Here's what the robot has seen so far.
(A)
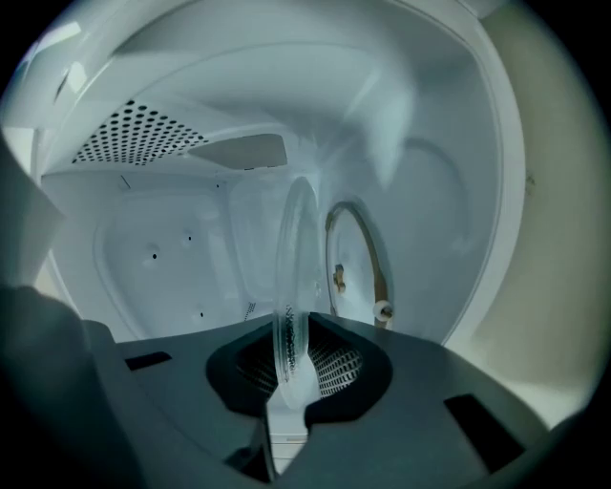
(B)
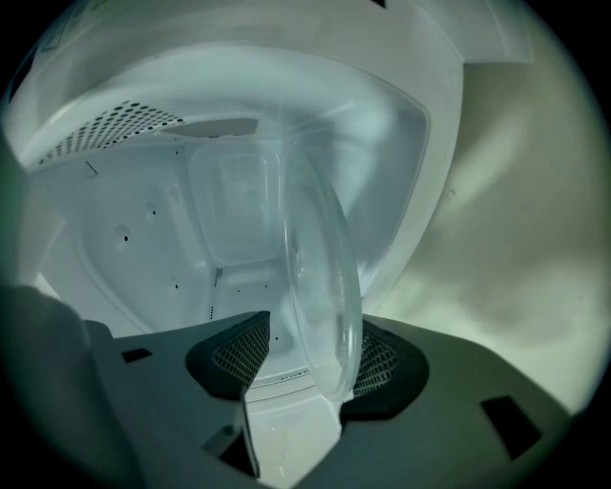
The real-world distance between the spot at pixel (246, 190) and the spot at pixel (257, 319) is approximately 24.8 cm.
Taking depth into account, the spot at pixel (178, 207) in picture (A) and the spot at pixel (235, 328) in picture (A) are 20.3 cm apart.
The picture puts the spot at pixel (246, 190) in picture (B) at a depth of 25.8 cm.
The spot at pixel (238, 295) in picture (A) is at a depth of 29.8 cm.
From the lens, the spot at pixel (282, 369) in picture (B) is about 18.0 cm away.
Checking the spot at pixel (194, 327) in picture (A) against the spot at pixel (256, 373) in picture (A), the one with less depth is the spot at pixel (256, 373) in picture (A).
